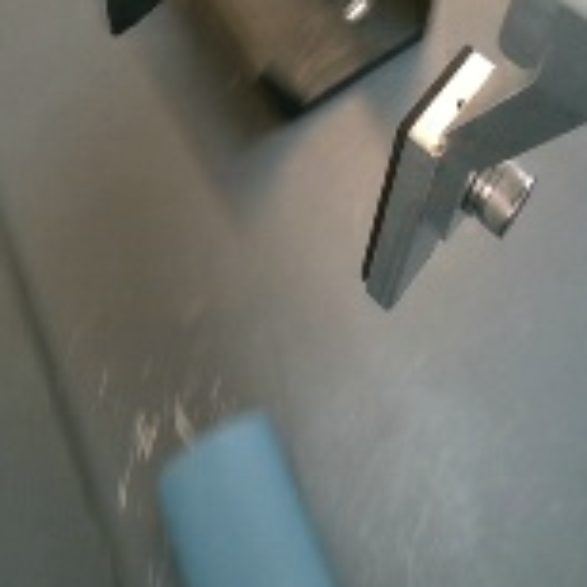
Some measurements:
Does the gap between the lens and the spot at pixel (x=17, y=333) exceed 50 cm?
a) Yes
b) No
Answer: b
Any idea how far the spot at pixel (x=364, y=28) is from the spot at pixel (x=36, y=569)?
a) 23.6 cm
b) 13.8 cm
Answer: a
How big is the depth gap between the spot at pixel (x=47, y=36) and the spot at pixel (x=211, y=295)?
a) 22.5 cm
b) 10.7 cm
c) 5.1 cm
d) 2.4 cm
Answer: c
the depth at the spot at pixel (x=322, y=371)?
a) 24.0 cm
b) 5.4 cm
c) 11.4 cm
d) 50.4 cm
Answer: a
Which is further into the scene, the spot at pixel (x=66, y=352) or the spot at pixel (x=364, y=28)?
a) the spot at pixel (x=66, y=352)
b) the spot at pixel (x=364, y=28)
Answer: b
